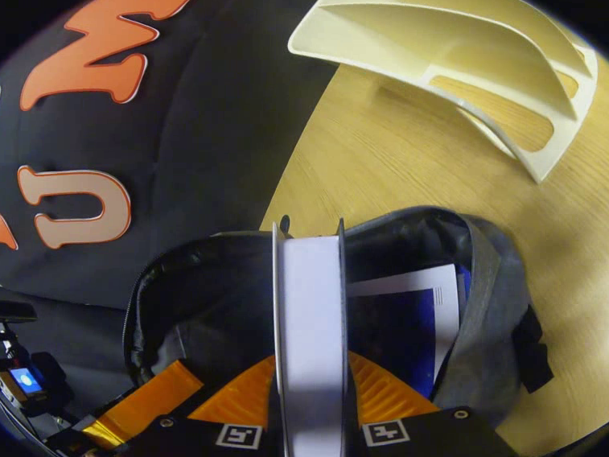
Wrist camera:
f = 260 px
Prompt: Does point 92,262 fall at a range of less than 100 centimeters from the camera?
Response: Yes.

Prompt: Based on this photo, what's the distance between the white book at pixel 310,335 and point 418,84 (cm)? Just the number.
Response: 16.8

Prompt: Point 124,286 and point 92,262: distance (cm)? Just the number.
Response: 16.8

